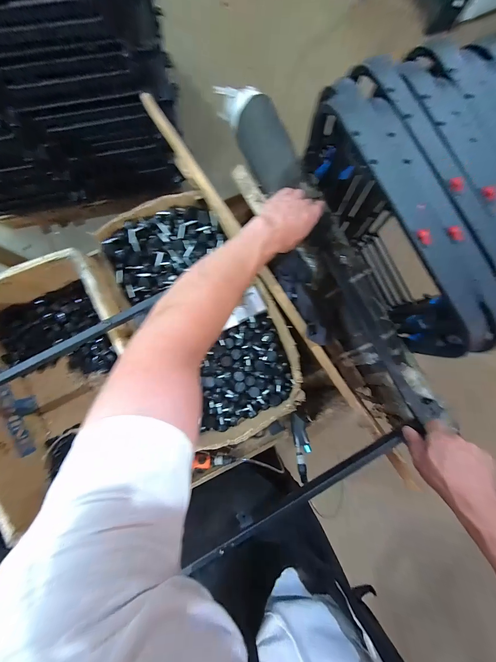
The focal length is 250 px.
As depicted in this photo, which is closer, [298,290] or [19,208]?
[298,290]

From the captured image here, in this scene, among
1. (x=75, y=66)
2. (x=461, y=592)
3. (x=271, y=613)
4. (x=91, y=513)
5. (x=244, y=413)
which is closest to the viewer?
(x=91, y=513)

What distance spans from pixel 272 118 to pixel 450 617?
2167 mm

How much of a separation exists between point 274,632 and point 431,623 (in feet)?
5.896

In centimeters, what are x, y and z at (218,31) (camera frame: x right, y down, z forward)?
(-18.7, -189.8, 155.9)

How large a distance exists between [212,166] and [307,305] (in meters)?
2.074

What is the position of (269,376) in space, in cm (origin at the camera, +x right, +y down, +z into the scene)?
(5.6, 11.7, 62.9)

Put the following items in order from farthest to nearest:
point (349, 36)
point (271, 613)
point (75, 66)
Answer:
point (349, 36), point (75, 66), point (271, 613)

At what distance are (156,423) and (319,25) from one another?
2.395 meters

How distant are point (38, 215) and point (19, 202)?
89 millimetres

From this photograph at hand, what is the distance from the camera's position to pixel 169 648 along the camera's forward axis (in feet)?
0.439

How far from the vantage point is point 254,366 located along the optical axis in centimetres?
63.4

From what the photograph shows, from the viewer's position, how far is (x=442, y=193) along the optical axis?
373 mm

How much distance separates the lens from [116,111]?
92.0 cm

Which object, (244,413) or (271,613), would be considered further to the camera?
(244,413)

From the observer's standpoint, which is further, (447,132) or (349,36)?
(349,36)

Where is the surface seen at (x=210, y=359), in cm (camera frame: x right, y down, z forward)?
(-9.7, 7.2, 63.0)

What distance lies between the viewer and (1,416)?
560mm

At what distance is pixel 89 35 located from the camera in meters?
0.702

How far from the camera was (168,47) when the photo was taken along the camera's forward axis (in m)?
1.561

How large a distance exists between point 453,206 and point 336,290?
0.230 metres

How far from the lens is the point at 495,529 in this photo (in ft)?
1.094

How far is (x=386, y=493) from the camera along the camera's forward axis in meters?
1.501
